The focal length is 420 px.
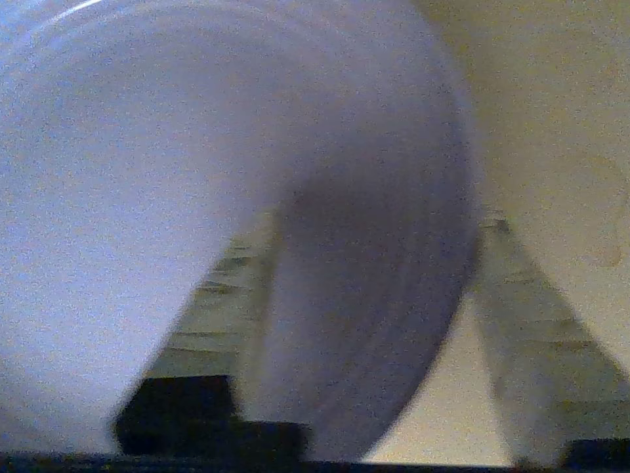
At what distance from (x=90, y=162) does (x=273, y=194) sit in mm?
76

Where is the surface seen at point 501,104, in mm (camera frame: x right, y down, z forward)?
(65, -46, 143)

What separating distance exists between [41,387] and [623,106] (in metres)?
0.220

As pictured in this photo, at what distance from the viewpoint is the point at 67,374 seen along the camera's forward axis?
0.480 feet

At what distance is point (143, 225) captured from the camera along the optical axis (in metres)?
0.158

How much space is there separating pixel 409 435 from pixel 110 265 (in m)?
0.117

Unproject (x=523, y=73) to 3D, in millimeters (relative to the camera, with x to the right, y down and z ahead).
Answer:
(74, -58, 145)

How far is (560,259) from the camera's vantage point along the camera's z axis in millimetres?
129

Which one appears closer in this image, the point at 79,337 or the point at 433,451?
the point at 433,451

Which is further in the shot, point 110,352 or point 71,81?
point 71,81

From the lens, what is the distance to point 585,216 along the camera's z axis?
0.427 ft

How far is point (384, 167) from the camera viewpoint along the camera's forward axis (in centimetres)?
14.3

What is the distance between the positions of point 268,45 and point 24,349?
142 mm

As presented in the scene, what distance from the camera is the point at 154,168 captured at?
0.556 ft

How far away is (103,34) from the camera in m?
0.173

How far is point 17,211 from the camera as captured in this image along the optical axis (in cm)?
15.8

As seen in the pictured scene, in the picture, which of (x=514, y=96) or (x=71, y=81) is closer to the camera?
(x=514, y=96)
